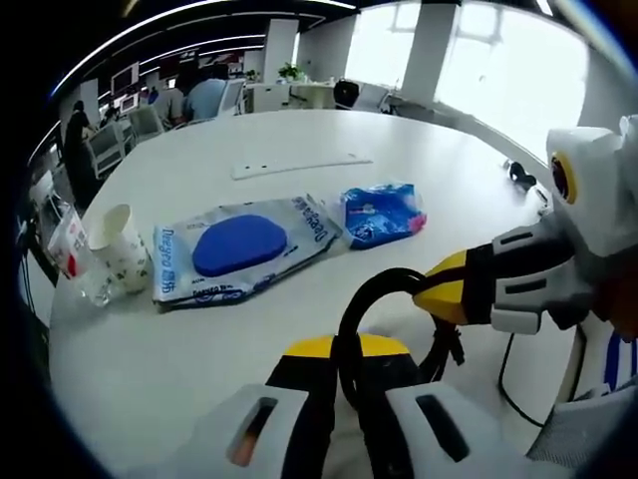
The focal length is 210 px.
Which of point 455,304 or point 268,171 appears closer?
point 455,304

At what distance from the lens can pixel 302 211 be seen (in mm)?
263

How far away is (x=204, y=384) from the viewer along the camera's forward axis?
12.0 centimetres

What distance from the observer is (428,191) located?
393 mm

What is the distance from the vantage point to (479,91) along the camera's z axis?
151.8cm

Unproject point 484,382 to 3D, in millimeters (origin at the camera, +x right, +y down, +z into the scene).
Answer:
(152, 142, 145)

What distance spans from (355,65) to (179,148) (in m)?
4.134

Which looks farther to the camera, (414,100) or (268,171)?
(414,100)

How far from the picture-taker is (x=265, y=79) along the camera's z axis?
136.89 inches

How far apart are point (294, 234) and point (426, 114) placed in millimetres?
2528

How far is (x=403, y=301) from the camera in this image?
20.9 centimetres

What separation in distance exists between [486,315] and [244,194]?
1.092 ft

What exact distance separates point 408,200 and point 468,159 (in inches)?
24.41

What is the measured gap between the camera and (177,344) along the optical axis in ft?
0.446

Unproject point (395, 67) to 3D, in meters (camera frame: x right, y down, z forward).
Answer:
(0.875, -2.776, 2.332)

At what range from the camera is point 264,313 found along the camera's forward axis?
7.02 inches

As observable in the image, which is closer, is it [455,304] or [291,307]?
[455,304]
